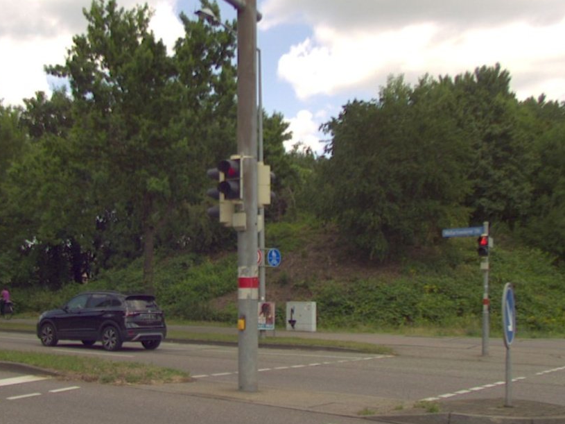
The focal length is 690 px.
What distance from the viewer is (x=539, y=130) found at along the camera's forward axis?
51623 mm

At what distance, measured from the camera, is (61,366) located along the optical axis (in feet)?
34.0

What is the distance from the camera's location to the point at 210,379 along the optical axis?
36.5 ft

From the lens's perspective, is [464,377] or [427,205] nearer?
[464,377]

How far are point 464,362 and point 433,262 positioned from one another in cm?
1730

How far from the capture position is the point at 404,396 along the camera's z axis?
980 centimetres

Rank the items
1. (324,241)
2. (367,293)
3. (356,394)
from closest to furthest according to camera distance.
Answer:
(356,394), (367,293), (324,241)

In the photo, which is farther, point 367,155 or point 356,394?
point 367,155

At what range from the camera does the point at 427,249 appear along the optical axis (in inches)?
1450

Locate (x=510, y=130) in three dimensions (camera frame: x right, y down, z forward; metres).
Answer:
(12.75, -4.41, 43.25)

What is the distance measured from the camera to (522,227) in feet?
144

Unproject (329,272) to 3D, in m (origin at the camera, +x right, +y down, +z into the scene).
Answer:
(2.18, 2.82, 33.94)

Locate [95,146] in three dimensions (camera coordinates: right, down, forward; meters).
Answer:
(-6.40, -2.20, 23.28)

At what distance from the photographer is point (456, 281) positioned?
33.0 m

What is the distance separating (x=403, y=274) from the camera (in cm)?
3310

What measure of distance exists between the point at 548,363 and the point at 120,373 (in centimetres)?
1209

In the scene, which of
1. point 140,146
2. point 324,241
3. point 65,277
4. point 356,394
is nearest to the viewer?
point 356,394

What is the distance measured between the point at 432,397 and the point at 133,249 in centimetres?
3248

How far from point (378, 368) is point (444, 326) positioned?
1451cm

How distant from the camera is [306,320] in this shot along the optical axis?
2686cm

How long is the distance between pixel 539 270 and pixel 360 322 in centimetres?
1330

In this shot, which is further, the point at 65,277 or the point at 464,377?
the point at 65,277

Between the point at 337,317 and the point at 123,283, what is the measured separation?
13526mm
